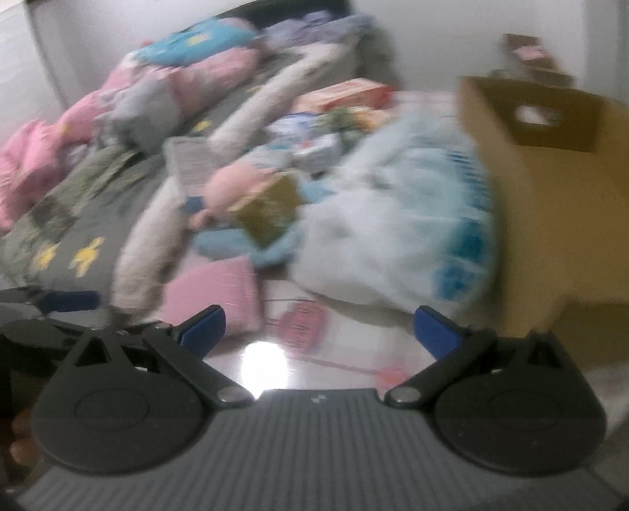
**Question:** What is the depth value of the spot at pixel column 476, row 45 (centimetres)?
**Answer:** 142.7 cm

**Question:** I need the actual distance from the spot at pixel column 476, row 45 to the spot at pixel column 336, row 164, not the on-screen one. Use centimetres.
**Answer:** 186.5 cm

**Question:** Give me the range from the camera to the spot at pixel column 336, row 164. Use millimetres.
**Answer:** 420 mm

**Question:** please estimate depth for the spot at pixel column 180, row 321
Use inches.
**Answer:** 10.6 in

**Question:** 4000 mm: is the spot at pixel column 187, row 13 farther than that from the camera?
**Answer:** no

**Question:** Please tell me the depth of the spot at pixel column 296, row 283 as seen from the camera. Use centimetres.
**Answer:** 30.7 cm

